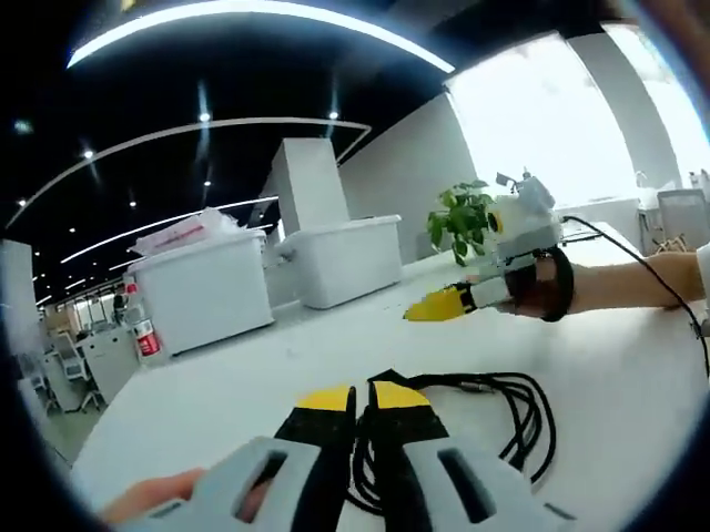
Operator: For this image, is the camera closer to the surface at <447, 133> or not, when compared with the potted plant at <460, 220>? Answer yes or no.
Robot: no
